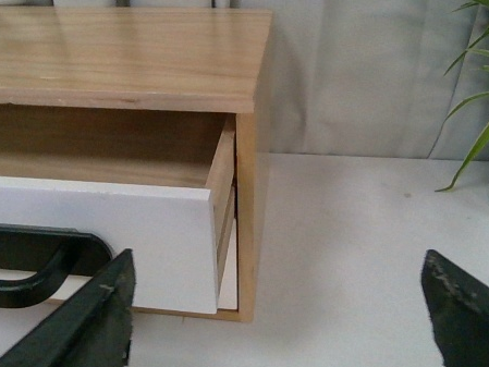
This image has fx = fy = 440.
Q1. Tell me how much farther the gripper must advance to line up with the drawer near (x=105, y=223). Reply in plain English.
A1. To be level with the drawer near (x=105, y=223), the gripper must still advance 9.1cm.

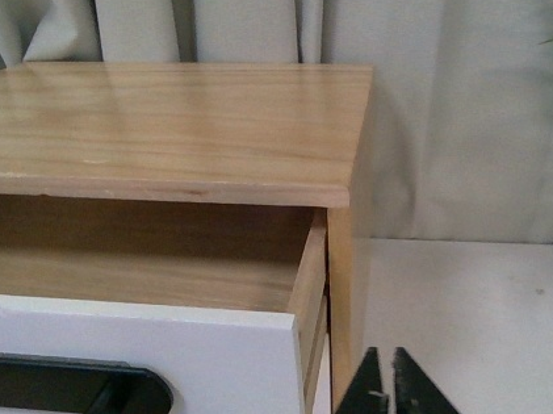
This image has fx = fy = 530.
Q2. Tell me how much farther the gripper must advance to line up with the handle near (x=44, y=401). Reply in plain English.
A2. To be level with the handle near (x=44, y=401), the gripper must still advance 7.7cm.

